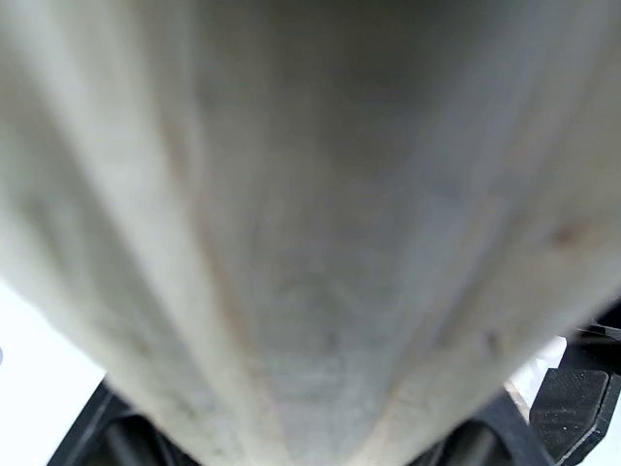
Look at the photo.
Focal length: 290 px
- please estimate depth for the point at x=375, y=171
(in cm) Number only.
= 4
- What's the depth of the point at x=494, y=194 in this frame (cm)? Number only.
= 5
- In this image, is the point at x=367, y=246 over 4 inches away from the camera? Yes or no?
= no
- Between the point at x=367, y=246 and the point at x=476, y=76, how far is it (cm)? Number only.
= 3
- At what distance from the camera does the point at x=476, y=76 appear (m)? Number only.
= 0.04
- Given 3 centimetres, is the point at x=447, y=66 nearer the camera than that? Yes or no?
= no
